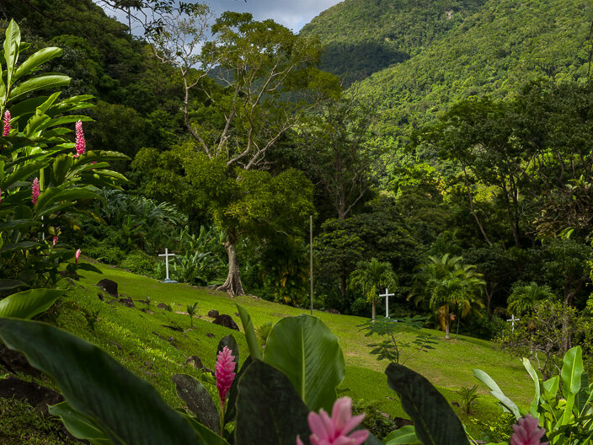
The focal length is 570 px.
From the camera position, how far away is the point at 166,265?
52.6 feet

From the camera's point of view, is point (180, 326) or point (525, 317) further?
point (525, 317)

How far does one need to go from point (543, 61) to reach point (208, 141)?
2516 centimetres

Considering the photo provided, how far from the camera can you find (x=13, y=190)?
1980 millimetres

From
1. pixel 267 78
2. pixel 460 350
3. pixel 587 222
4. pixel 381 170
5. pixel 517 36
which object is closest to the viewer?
pixel 587 222

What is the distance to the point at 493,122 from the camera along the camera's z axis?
22.9m

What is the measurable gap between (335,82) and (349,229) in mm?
5404

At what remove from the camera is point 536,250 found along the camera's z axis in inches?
838

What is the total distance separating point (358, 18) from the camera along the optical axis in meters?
68.7

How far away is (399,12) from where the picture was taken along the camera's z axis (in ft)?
221

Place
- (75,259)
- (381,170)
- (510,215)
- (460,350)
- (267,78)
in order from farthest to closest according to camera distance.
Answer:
(381,170) > (510,215) > (267,78) > (460,350) > (75,259)

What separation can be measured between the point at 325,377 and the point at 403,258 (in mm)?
21692

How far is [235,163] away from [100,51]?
12450mm

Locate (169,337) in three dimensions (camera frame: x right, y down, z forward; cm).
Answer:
(-142, 128, 613)

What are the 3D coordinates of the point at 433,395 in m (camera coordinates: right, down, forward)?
(0.11, 0.15, 0.49)

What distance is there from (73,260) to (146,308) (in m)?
4.65

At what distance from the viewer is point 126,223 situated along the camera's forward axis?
61.9 ft

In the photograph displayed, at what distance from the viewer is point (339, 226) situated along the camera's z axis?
22507mm

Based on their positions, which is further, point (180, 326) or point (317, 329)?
point (180, 326)

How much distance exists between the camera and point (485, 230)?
24.5 metres

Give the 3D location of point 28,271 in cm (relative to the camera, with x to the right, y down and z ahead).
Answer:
(-129, 23, 257)

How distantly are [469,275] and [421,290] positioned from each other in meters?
1.58
